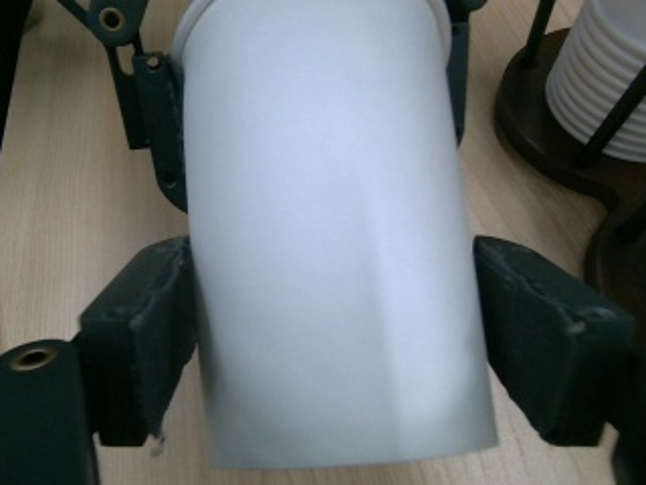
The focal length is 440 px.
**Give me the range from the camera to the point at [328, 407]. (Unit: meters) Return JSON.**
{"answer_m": 0.071}

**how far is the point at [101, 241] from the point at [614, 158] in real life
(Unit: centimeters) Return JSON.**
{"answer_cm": 23.6}

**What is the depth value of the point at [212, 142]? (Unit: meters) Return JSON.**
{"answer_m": 0.083}

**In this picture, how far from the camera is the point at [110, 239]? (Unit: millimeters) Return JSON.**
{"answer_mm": 206}

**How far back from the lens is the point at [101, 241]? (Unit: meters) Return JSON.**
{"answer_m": 0.206}

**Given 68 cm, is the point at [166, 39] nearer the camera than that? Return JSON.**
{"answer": true}

